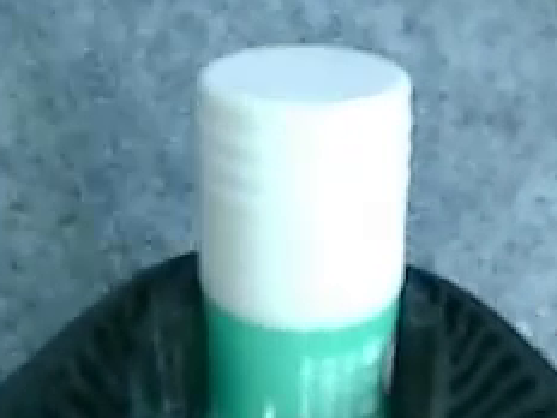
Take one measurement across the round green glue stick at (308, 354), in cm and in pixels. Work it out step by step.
Actual size ≈ 1.9 cm
Edges: (210, 354), (390, 354)
Size in pixels = 390 − 210 = 180 px
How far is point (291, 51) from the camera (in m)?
0.117
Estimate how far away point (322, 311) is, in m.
0.109
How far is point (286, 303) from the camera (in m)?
0.109
